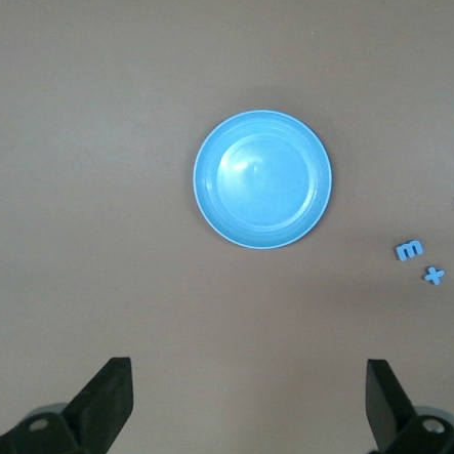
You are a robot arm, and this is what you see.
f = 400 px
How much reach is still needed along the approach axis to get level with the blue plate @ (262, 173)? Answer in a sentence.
In the pointing direction, the distance still to close between the jaws and the blue plate @ (262, 173) is 0.44 m.
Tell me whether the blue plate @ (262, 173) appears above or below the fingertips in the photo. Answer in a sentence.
In the photo, the blue plate @ (262, 173) is above the fingertips.
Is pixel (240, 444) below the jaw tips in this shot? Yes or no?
Yes.
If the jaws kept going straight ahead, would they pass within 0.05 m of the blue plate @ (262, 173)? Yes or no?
No.
